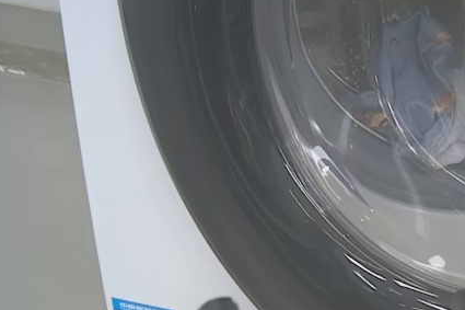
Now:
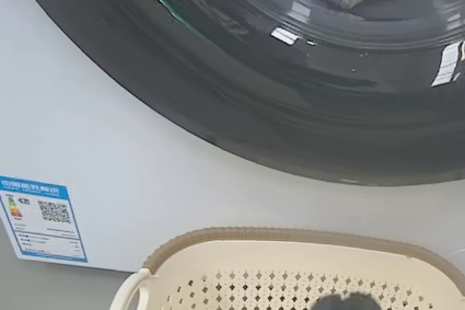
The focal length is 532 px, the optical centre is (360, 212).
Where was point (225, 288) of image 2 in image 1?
out of view
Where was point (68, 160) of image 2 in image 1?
[180, 287]
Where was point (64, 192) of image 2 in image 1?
out of view
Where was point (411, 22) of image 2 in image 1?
out of view
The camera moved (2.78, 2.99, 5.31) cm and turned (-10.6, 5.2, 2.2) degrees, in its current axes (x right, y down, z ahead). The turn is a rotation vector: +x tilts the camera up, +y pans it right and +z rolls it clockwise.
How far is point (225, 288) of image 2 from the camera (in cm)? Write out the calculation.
In image 1: out of view, so can't triangulate
Estimated depth ≈ 48.8 cm
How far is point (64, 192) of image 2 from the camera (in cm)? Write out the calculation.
In image 1: out of view, so can't triangulate
Estimated depth ≈ 46.1 cm
